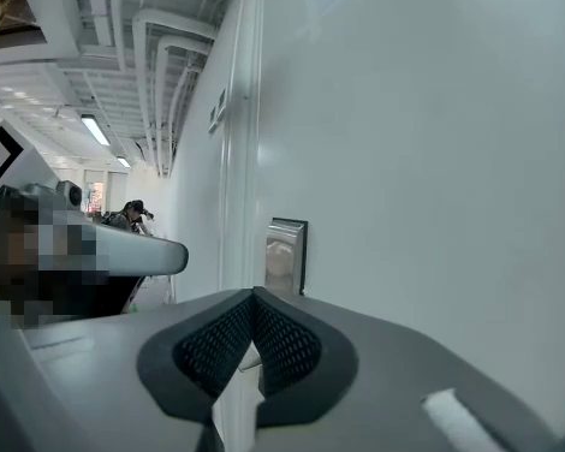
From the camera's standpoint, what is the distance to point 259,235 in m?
0.295

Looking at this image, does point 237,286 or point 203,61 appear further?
point 203,61

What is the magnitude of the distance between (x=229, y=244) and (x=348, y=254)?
248 millimetres

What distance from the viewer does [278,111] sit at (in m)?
0.275

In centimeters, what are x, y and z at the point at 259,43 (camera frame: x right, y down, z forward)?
(-4.6, -48.9, 34.7)

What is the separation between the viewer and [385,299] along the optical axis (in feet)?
0.419

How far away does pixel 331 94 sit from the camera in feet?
0.587

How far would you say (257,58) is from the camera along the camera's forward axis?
13.32 inches

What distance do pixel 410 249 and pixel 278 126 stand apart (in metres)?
0.256

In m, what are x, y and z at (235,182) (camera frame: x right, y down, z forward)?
(-0.096, -0.089, 0.350)

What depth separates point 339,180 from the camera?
0.566ft

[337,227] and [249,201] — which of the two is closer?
[337,227]

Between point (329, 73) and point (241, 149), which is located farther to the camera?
point (241, 149)

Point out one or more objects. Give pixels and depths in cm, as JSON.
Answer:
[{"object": "lock plate", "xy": [286, 254], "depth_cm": 22.3}]

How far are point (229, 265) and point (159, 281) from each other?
7.673ft

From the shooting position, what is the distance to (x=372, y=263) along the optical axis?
5.54 inches

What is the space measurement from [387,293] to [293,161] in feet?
0.605

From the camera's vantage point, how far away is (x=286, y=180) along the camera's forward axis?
0.245 meters
